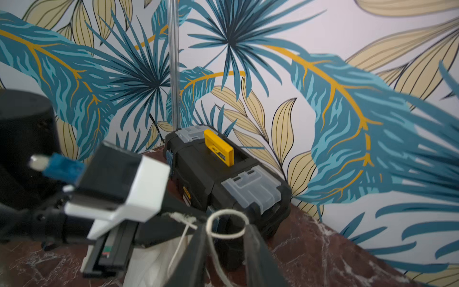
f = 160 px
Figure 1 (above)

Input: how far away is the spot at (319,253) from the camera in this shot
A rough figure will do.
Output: 47 cm
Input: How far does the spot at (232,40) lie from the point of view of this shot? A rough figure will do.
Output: 58 cm
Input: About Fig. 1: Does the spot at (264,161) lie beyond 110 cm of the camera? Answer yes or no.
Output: No
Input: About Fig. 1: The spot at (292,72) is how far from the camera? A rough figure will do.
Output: 49 cm
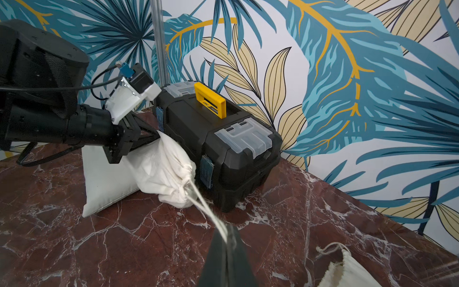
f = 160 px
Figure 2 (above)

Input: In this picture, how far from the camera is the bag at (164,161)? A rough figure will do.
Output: 33 cm
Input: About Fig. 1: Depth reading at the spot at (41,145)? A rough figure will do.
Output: 13 cm
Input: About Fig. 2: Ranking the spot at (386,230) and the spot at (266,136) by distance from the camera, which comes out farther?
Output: The spot at (386,230)
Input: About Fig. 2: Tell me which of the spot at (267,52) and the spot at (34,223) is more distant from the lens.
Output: The spot at (267,52)
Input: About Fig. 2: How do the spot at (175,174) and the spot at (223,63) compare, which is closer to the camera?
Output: The spot at (175,174)
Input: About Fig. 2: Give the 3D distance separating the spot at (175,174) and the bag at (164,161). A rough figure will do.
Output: 3 cm
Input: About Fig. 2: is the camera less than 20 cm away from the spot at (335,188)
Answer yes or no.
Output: No
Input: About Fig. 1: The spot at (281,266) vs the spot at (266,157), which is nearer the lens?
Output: The spot at (281,266)
